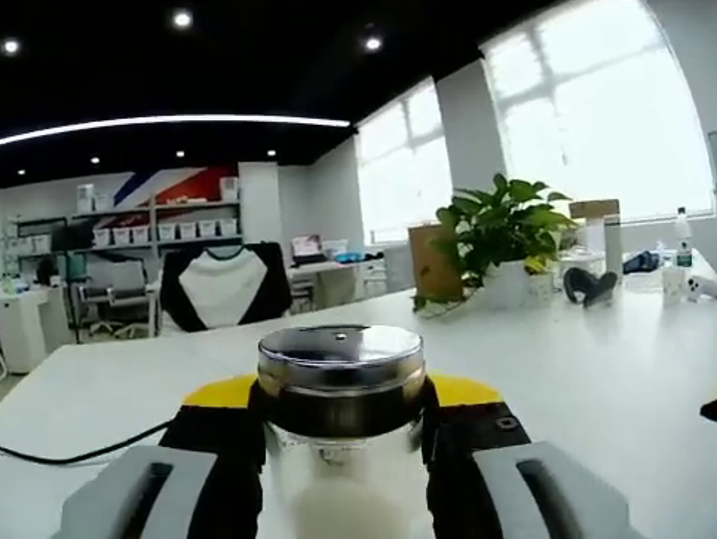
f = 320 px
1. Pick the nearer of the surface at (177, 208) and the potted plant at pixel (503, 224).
The potted plant at pixel (503, 224)
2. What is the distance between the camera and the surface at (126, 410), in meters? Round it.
0.3 m
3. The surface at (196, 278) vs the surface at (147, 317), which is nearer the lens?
The surface at (196, 278)
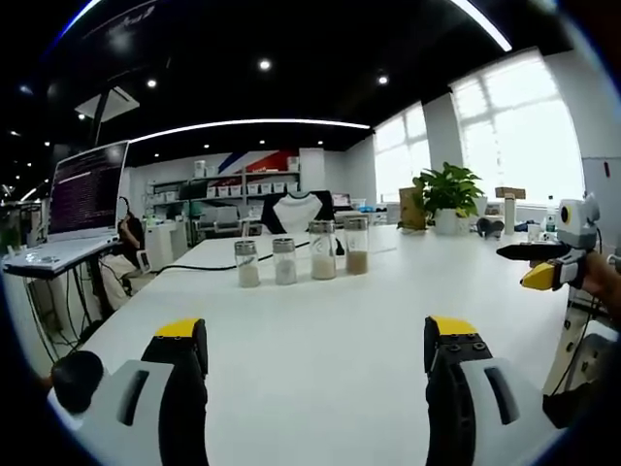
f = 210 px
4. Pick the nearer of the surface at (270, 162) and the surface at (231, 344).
The surface at (231, 344)
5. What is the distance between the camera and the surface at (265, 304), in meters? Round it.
0.3 m
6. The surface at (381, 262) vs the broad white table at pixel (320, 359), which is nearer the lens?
The broad white table at pixel (320, 359)
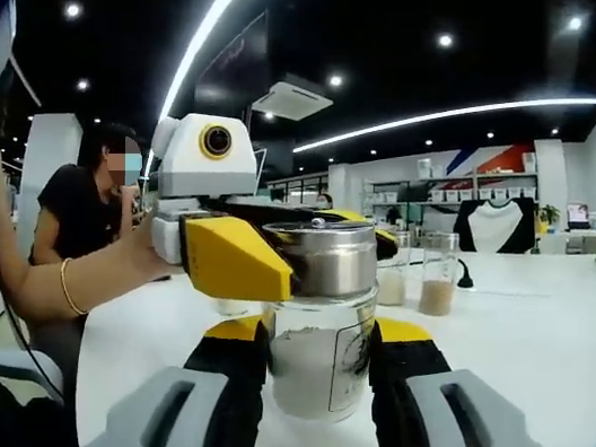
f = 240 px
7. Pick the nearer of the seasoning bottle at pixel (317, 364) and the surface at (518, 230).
The seasoning bottle at pixel (317, 364)
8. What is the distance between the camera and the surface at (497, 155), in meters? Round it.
3.6 m
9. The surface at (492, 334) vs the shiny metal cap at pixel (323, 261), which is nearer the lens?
The shiny metal cap at pixel (323, 261)
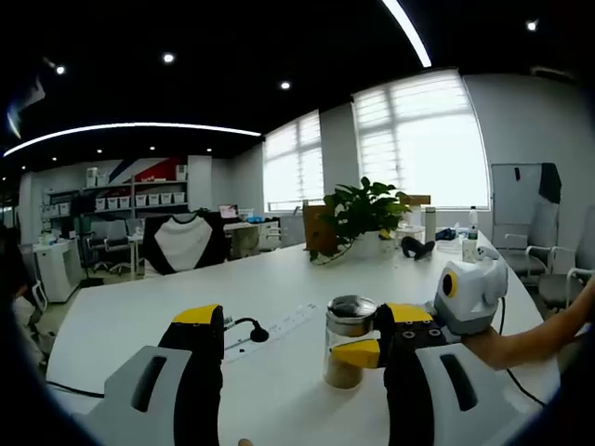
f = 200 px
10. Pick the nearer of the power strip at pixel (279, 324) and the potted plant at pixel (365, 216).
The power strip
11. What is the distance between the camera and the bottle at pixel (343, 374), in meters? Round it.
0.2 m
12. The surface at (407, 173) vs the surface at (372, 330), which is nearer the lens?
The surface at (372, 330)
